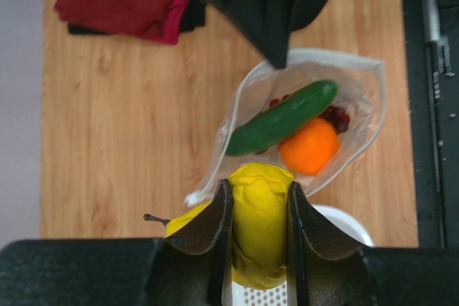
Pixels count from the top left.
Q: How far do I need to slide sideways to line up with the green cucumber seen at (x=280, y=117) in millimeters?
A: right 16 mm
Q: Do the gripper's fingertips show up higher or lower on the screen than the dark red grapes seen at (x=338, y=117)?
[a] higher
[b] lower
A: b
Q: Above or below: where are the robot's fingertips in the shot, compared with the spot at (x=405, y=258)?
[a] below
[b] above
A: b
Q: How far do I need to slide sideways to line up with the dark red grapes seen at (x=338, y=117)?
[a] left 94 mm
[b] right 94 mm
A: b
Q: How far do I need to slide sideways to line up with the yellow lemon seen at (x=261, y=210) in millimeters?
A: left 1 mm
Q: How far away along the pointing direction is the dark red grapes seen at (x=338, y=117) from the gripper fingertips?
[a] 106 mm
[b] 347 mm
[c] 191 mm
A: c
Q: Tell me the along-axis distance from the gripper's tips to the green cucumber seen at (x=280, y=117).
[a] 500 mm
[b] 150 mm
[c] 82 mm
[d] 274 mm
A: b
